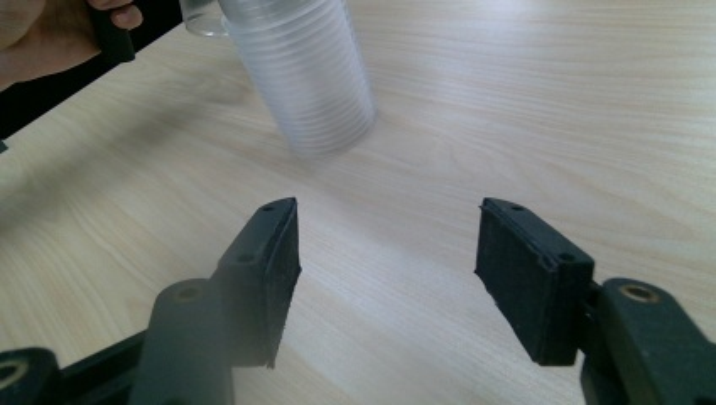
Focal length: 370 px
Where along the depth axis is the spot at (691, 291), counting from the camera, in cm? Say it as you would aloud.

fourteen centimetres

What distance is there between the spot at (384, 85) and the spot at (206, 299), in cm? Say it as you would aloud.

twenty-five centimetres

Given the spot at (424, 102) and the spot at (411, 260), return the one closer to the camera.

the spot at (411, 260)

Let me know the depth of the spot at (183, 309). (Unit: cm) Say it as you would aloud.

six centimetres

